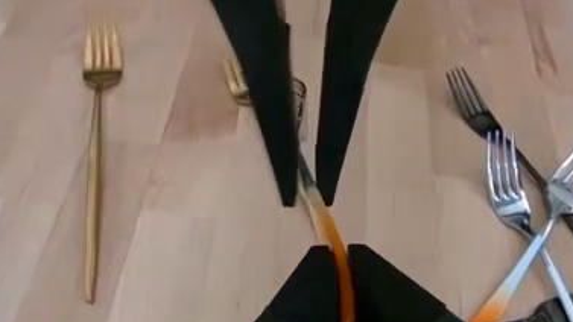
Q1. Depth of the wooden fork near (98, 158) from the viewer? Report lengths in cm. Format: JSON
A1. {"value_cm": 31.9}

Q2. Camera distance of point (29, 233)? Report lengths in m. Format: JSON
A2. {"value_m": 0.288}

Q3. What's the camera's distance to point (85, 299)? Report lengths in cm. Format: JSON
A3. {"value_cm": 26.9}

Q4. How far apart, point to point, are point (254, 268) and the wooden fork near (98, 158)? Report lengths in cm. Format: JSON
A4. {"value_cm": 12.5}

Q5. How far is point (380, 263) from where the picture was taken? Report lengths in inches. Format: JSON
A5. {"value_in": 3.7}

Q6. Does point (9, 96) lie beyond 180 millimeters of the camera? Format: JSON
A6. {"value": true}

